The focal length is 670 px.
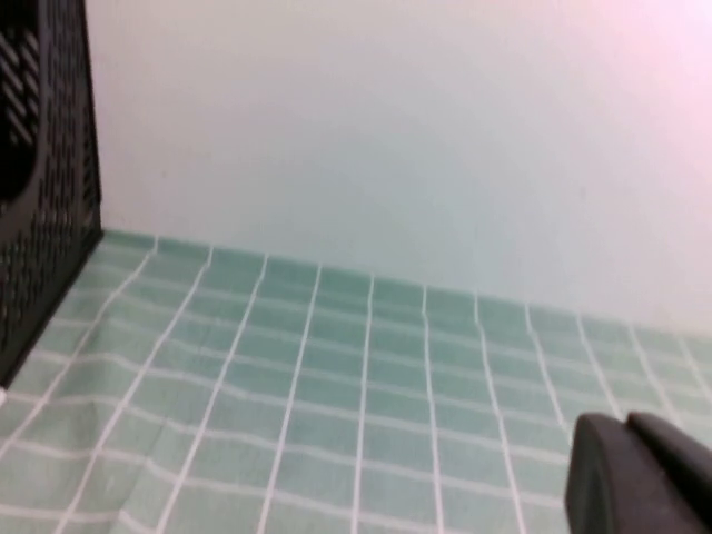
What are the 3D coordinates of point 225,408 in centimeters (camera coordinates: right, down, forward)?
(-7.3, 8.0, 40.3)

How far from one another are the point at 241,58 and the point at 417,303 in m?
0.237

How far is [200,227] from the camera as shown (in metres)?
0.560

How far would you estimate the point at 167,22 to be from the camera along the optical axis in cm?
47.9

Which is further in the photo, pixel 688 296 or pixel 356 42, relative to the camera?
pixel 688 296

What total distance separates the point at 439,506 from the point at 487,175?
10.47 inches

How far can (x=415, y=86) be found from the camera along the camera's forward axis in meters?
0.495

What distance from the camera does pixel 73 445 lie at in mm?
352

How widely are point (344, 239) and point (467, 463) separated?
8.82 inches

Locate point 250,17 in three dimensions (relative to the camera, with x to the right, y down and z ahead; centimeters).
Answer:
(-6.8, -18.1, 47.5)

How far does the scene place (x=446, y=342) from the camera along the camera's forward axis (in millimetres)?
521

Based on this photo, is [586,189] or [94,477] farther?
[586,189]

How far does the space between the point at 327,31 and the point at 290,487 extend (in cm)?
31.0

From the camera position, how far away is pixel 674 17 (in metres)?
0.465

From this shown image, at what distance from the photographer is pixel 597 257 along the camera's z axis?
565mm

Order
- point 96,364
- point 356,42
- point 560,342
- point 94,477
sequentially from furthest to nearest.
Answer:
point 560,342
point 356,42
point 96,364
point 94,477

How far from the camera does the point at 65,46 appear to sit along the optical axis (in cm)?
43.9

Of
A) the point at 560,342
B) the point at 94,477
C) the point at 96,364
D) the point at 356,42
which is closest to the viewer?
the point at 94,477

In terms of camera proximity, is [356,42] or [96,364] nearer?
[96,364]

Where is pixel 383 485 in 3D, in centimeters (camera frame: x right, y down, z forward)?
(2.0, 11.8, 37.6)

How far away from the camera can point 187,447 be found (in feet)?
1.209

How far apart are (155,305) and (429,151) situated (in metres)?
0.236

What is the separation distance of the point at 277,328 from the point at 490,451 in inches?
6.72
